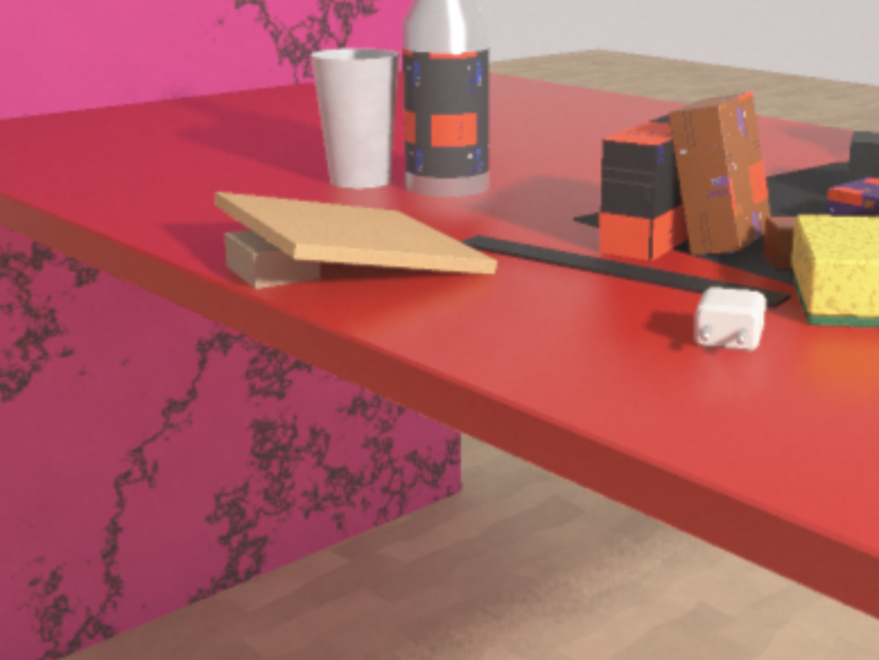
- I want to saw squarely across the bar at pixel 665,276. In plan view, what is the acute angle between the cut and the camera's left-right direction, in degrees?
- 52°.
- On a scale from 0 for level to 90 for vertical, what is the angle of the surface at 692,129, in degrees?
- 90°.
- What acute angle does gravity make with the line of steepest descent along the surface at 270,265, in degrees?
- 1°.
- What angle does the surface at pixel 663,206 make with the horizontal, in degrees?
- 90°.
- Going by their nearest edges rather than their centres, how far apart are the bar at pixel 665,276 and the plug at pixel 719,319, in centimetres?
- 4.6 centimetres.
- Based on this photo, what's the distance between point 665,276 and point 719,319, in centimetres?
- 12.8 centimetres.
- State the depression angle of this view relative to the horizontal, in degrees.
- 19°.
